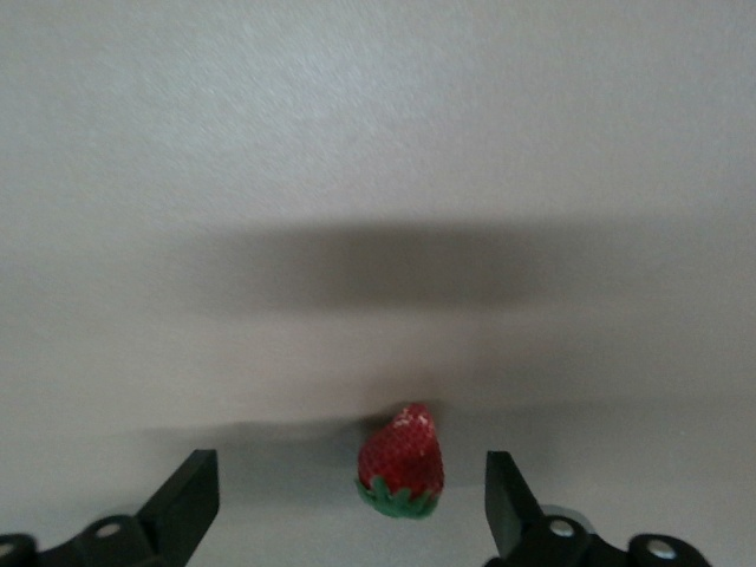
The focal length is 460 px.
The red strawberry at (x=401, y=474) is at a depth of 0.149 m.
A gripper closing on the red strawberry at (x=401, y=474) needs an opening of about 0.028 m.
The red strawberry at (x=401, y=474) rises 0.025 m from the table.
